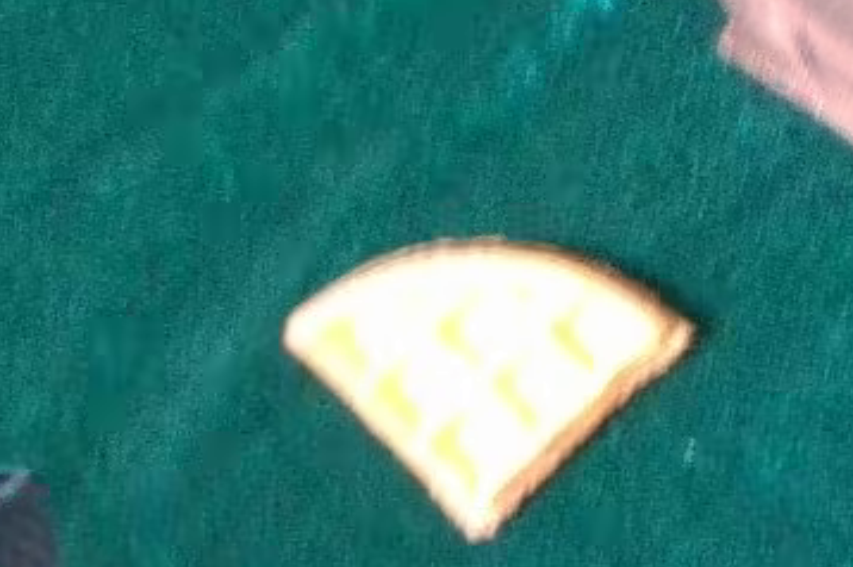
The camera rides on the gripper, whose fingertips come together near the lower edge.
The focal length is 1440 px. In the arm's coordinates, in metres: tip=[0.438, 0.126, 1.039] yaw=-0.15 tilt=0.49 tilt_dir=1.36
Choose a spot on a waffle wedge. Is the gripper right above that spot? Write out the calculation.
Waffle wedge: pixel (489, 370)
Going straight down, the gripper lands at: (576, 403)
Gap right in the image ≈ -0.025 m
Gap up in the image ≈ 0.009 m
Image right, in the arm's axes = (cos(yaw), sin(yaw)) = (cos(-0.15), sin(-0.15)) = (0.989, -0.149)
Image up, in the arm's axes = (-sin(yaw), cos(yaw)) = (0.149, 0.989)
Move = gap right · image right + gap up · image up = -0.025 · (0.989, -0.149) + 0.009 · (0.149, 0.989) = (-0.023, 0.013) m
Target = tip + move = (0.438, 0.126) + (-0.023, 0.013) = (0.415, 0.139) m
Length of the move = √((-0.023)² + 0.013²) = 0.026 m
Lined up (within 0.02 m)? 0.026 ≥ 0.02, so no
